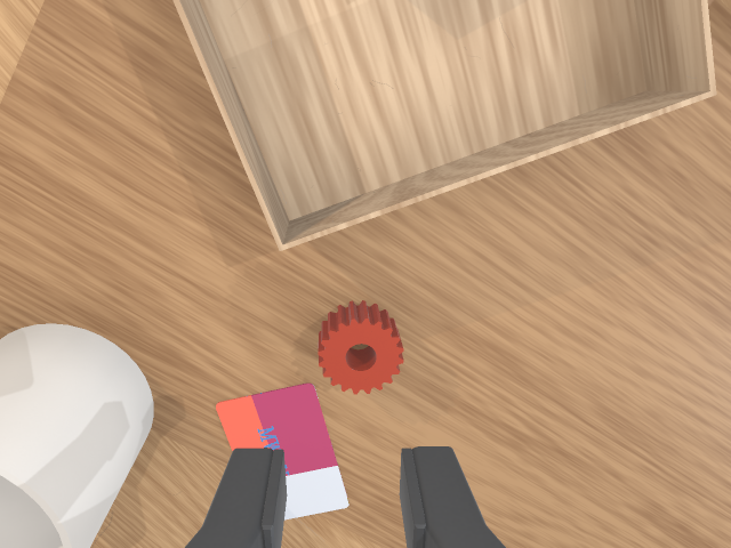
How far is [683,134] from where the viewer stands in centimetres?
23.2

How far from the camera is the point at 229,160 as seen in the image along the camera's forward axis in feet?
0.723

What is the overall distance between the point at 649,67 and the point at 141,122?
213 mm

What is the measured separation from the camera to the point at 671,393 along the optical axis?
0.279 m

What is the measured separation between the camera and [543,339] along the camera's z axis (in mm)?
263

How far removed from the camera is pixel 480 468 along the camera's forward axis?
11.38 inches

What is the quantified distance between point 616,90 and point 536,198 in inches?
2.09

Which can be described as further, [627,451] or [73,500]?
[627,451]

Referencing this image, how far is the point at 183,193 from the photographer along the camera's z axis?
8.81 inches

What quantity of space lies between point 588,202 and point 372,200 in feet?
0.339

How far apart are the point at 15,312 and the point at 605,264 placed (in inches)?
11.34

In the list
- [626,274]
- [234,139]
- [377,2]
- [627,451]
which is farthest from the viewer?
[627,451]

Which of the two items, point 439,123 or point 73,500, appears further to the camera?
point 439,123

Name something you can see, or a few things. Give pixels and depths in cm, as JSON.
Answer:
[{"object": "card", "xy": [300, 440], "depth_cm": 27.4}, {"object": "gear", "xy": [364, 360], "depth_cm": 24.7}, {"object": "mug", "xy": [15, 426], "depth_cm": 17.7}]

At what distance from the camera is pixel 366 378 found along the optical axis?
24.0 centimetres

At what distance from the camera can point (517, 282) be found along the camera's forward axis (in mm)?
251

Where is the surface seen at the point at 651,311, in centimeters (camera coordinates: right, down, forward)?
(14.1, 1.8, 26.1)

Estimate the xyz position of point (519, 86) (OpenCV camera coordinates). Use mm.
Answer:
(64, -79, 216)
